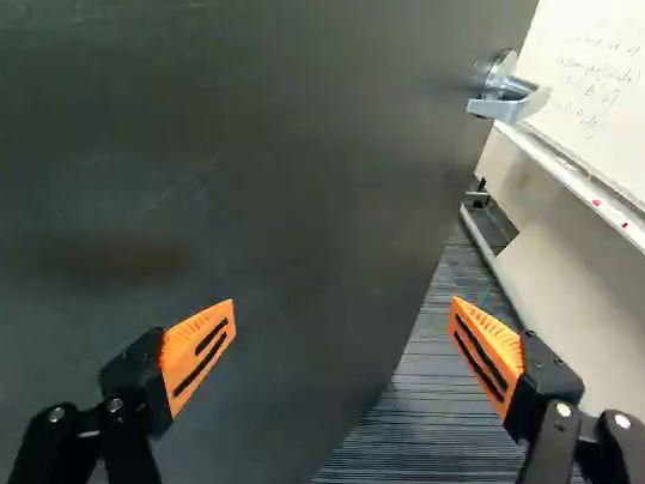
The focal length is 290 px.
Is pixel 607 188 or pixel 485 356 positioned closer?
pixel 485 356

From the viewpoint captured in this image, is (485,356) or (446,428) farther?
(446,428)

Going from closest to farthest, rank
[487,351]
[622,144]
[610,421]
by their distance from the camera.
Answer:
[610,421] < [487,351] < [622,144]

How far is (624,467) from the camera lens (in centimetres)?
7.9

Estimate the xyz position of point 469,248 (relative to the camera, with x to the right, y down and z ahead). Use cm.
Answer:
(86.3, 3.8, 163.7)

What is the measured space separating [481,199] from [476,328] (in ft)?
6.991

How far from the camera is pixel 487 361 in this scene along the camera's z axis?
0.133 metres

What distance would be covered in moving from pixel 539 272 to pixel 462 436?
0.765 m

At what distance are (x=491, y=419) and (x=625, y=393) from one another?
399mm

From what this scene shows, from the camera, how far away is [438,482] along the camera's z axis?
2.735 feet

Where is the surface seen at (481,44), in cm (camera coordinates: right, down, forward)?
(18.0, -22.3, 31.2)

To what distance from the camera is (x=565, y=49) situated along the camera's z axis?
0.981m

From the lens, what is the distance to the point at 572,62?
3.107ft

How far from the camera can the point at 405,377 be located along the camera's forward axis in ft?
3.500

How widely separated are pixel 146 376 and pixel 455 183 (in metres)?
0.492

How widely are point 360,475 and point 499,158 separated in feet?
6.354

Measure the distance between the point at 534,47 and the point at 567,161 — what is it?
0.565 meters

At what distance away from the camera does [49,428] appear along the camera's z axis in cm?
9.9

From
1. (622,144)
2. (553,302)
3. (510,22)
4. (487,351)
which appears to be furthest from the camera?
(553,302)

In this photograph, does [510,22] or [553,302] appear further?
[553,302]

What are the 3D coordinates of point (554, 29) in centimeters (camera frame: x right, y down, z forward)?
(89.3, -81.9, 103.7)

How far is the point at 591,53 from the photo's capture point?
0.867 metres

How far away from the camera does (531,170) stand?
5.031 feet
